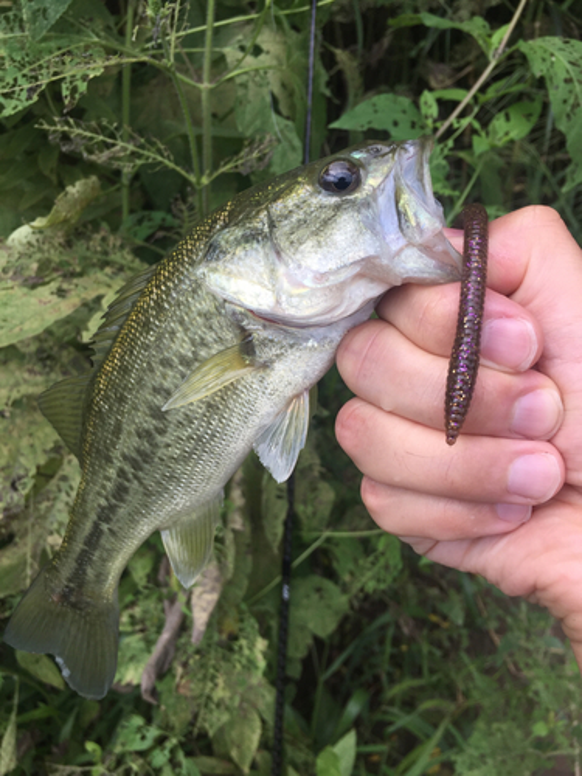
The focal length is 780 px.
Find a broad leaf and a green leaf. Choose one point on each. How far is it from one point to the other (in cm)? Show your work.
Broad leaf: pixel (385, 117), depth ≈ 34.4 cm
Green leaf: pixel (449, 24), depth ≈ 34.0 cm
Gap across the image ≈ 4.8 cm
Depth gap = 34.4 - 34.0 = 0.4 cm
Total distance = √(gap across the image² + depth gap²) = √(4.8² + 0.4²) = 4.8 cm
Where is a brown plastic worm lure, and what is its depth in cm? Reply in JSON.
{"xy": [466, 322], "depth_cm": 22.5}
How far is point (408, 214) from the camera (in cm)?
22.4
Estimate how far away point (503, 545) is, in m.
0.272
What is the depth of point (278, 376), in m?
0.256
